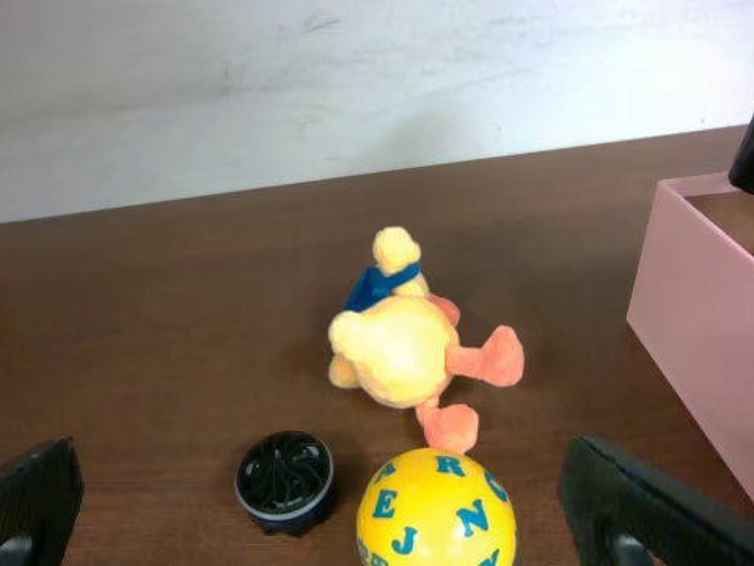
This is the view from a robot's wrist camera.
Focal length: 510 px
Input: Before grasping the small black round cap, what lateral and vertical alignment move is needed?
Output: 19 millimetres to the left and 133 millimetres down
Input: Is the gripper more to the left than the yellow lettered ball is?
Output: yes
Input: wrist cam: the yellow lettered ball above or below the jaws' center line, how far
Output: 102 millimetres down
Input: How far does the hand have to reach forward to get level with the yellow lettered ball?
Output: 73 millimetres
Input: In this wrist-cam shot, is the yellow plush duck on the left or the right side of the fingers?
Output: right
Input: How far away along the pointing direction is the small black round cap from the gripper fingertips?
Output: 115 millimetres
